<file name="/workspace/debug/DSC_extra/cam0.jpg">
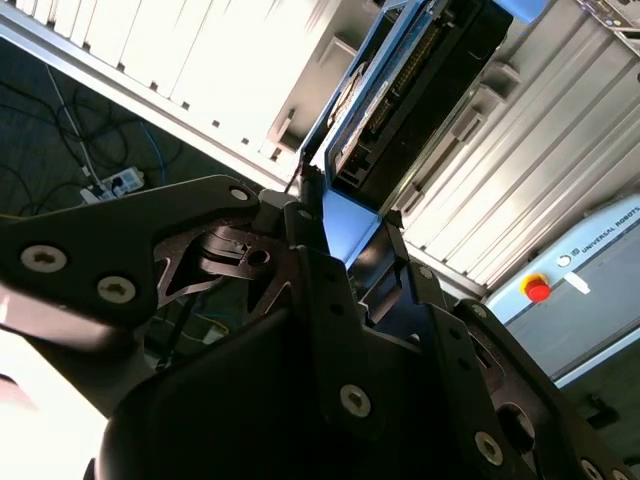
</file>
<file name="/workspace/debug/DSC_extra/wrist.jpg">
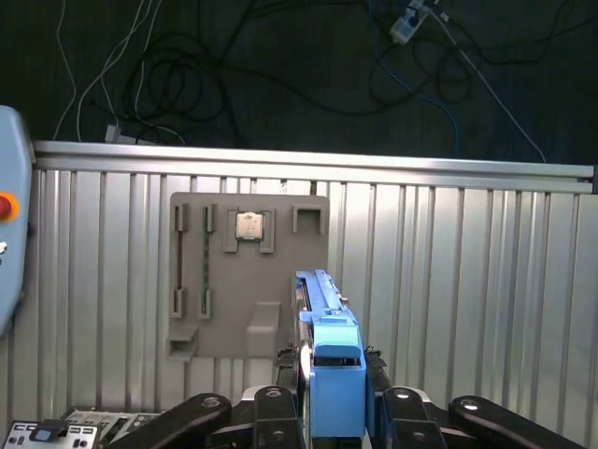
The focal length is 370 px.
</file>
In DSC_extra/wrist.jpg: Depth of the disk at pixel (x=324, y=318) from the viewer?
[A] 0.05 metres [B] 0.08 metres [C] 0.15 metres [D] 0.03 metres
[C]
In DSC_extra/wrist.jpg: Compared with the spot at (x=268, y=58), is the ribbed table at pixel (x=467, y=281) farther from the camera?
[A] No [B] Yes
[A]
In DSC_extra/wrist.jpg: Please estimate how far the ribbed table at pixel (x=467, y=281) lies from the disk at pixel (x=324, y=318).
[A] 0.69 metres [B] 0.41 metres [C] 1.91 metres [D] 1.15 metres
[B]
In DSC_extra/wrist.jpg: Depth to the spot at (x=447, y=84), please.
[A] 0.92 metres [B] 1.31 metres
[B]
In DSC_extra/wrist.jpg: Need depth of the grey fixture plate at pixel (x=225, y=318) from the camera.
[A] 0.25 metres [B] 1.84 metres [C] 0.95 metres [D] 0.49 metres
[D]
